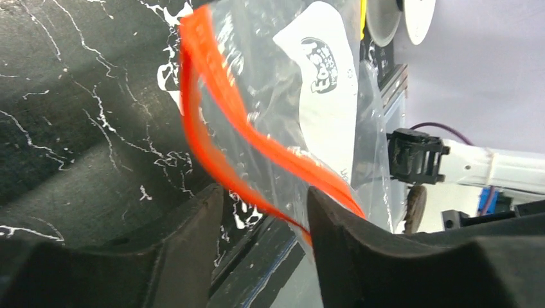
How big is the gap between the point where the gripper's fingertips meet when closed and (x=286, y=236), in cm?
28.6

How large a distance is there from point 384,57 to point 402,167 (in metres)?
0.26

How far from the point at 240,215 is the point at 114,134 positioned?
0.17m

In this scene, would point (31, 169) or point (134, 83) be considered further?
point (134, 83)

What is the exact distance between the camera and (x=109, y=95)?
196 mm

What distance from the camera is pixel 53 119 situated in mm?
174

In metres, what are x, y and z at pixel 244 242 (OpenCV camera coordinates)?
(-0.029, 0.107, 0.345)

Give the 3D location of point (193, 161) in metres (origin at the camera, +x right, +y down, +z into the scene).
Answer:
(-0.070, 0.004, 0.262)

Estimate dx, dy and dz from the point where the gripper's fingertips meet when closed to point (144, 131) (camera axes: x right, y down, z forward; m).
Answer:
(-0.095, -0.038, 0.071)

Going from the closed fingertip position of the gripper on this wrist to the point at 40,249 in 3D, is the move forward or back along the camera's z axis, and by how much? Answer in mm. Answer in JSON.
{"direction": "back", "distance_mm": 116}

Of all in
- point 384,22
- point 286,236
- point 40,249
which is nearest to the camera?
point 40,249

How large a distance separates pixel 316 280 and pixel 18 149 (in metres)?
0.19

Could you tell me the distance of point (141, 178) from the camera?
0.23 m

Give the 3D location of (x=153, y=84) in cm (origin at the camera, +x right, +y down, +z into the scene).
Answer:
(-9.0, -5.7, 21.9)

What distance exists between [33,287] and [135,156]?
0.20m

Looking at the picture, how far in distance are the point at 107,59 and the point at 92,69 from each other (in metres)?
0.01

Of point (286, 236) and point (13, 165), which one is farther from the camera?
point (286, 236)

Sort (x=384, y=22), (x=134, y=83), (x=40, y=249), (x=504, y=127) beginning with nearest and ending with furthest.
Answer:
(x=40, y=249)
(x=134, y=83)
(x=384, y=22)
(x=504, y=127)

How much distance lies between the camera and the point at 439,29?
589 millimetres

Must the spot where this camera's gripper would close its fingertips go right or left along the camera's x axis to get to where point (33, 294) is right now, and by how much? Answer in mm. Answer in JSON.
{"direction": "left", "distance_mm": 23}

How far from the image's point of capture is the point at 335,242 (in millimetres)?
72

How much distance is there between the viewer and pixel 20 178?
0.17 meters

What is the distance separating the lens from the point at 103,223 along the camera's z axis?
8.25 inches

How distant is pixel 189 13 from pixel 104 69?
8.6cm

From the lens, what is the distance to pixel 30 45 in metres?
0.16

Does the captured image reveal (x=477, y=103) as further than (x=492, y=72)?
Yes

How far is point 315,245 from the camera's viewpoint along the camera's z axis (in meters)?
0.07
